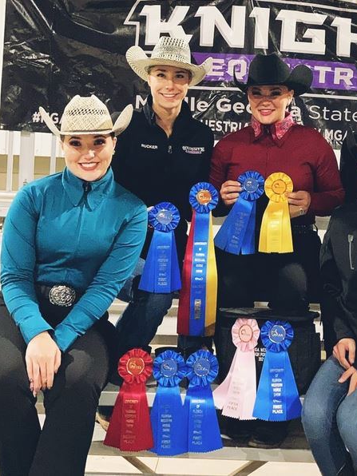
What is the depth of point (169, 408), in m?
2.025
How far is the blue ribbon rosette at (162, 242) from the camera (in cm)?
209.8
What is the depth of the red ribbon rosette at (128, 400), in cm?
200.6
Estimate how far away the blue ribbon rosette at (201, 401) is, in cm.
202.9
